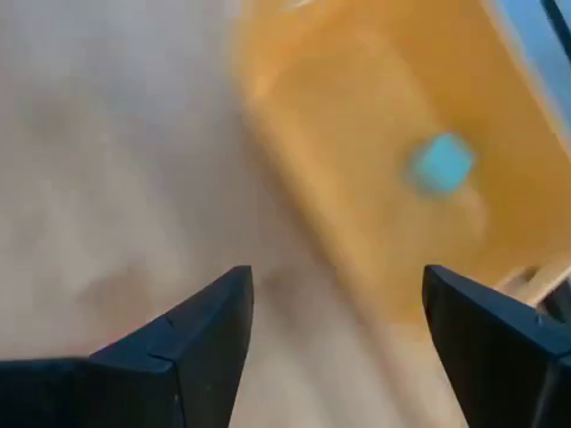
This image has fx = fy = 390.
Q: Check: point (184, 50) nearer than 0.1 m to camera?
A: No
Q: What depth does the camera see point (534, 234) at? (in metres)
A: Approximately 0.229 m
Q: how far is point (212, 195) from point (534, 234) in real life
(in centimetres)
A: Approximately 20.1 cm
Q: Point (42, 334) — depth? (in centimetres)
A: Approximately 21.9 cm
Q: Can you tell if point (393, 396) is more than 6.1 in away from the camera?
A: Yes
